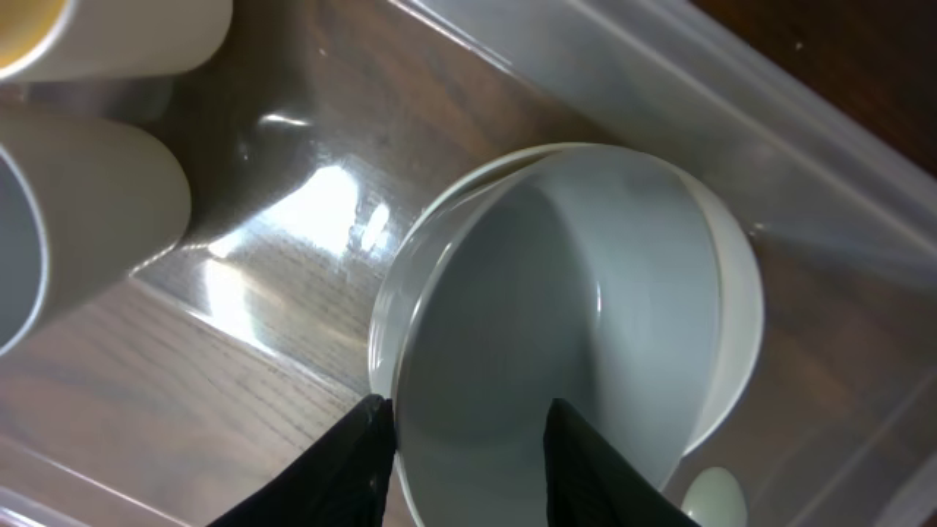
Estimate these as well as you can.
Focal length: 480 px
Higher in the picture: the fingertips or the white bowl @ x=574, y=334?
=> The white bowl @ x=574, y=334.
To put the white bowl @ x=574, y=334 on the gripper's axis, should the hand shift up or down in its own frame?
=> Down.
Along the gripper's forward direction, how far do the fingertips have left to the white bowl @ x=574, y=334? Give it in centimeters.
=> 8.1 centimeters.
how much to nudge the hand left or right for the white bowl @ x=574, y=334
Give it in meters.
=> Right 0.042 meters.
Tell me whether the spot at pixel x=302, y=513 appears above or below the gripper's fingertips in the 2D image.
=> Below.
